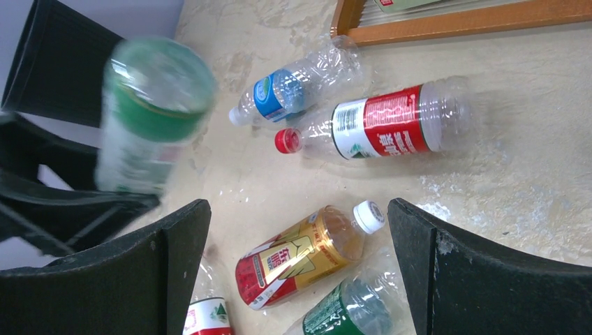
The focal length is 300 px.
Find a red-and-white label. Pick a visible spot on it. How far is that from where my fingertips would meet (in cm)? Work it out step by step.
Where the fingertips would meet: pixel (298, 203), depth ≈ 15.0 cm
Red-and-white label: pixel (377, 125), depth ≈ 27.7 cm
Forward = object depth - fingertip depth = 27.7 - 15.0 = 12.7 cm
Right of the fingertips ≈ 7.1 cm
Down from the fingertips ≈ -5.8 cm
Straight-line distance = √(forward² + right² + down²) = √(12.7² + 7.1² + (-5.8)²) = 15.7 cm
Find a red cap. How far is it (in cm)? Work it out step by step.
Location: (288, 135)
Edges: (274, 140), (300, 140)
Size in pixels = 300 - 274 = 26 px
True size ≈ 3.3 cm
Depth = focal length × true size / size in pixels = 300 × 3.3 / 26 = 38.1 cm
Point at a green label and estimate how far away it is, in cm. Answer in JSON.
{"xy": [325, 321], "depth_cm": 26.8}
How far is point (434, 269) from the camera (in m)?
0.099
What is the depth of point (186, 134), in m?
0.204
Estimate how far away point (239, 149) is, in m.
0.511
